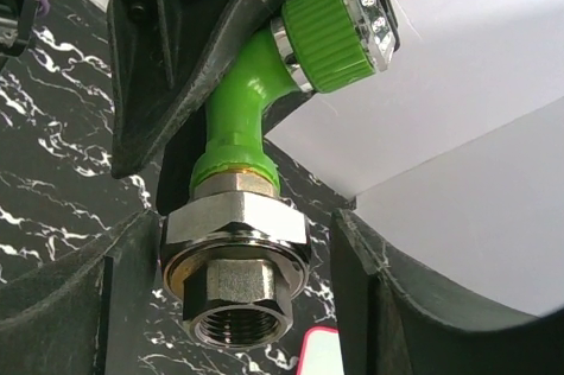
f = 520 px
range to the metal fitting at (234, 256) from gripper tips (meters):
0.024
